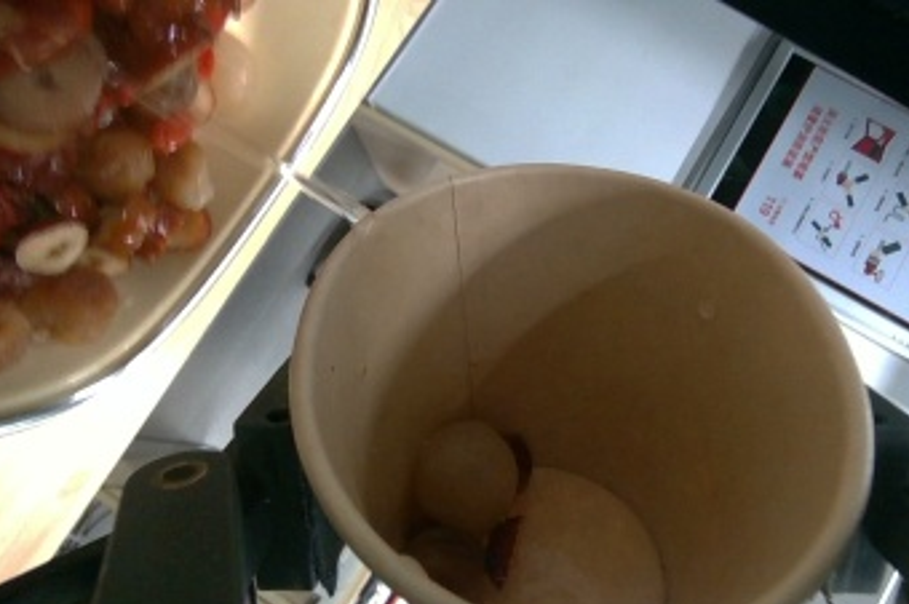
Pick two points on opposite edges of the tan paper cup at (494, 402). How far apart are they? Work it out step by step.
Real size: about 6.9 cm
Edge pixels: (292, 402), (864, 402)
Size in the image = 864 - 292 = 572 px
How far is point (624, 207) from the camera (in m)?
0.095
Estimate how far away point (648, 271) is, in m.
0.100
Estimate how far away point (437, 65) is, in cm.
153.6
